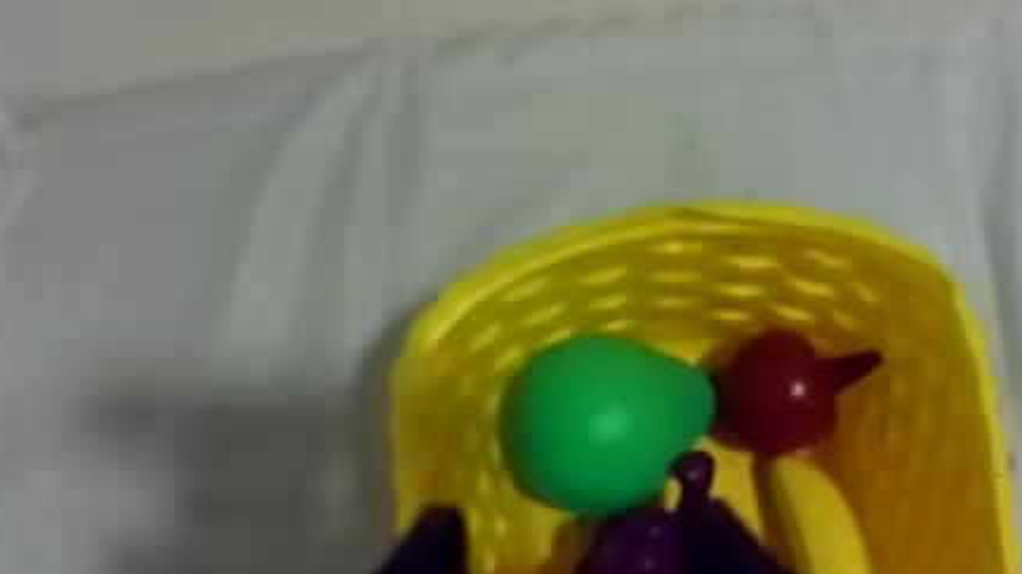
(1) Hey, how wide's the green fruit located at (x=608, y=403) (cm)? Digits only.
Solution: 7.0
